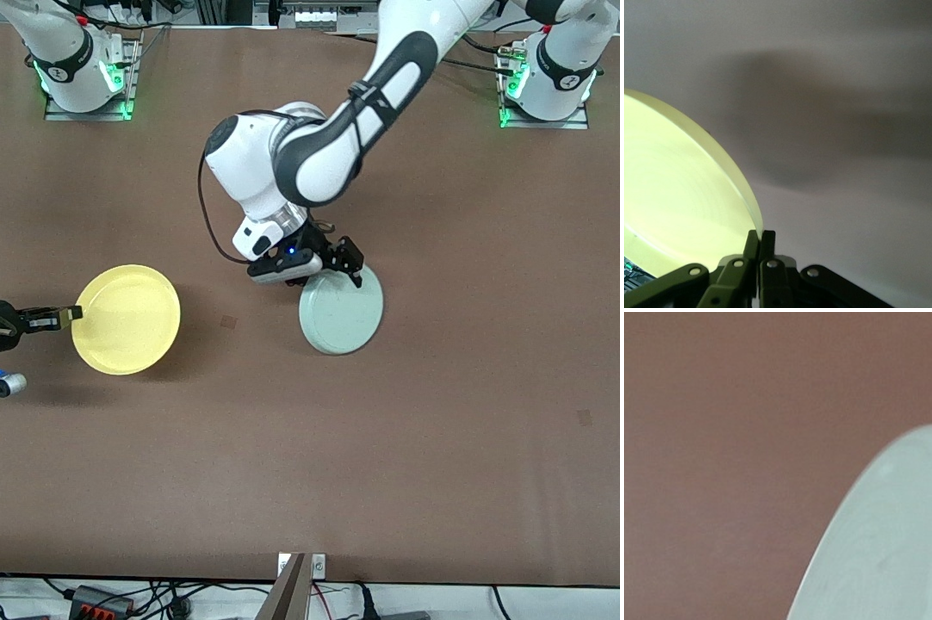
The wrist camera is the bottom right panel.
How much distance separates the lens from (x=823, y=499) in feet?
0.964

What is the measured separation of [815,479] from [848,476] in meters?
0.024

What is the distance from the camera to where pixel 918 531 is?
0.468 ft

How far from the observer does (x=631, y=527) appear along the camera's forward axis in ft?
1.299

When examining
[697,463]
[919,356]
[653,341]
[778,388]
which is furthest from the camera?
[653,341]

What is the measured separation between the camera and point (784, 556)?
0.986 feet

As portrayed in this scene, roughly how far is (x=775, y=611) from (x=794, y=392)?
0.455 ft

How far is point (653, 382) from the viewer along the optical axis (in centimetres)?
42.6

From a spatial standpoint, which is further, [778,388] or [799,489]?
[778,388]

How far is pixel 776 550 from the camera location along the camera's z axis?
0.306 m

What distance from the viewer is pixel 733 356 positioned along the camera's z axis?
14.72 inches

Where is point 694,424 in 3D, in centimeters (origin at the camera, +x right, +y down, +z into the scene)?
(-6.0, -3.0, 38.2)

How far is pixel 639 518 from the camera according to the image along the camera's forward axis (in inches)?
15.48

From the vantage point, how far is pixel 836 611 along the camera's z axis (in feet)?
0.601

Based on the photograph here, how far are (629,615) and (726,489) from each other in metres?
0.120

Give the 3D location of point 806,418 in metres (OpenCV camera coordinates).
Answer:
(0.019, -0.030, 0.318)

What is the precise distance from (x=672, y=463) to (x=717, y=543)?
8.1 cm

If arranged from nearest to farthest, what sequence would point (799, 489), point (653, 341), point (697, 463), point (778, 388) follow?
point (799, 489) → point (778, 388) → point (697, 463) → point (653, 341)

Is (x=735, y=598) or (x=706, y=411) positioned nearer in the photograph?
(x=735, y=598)

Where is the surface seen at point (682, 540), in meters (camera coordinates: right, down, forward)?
(-0.065, 0.052, 0.359)

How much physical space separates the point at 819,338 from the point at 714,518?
13.8cm

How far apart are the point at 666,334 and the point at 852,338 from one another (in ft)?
0.598
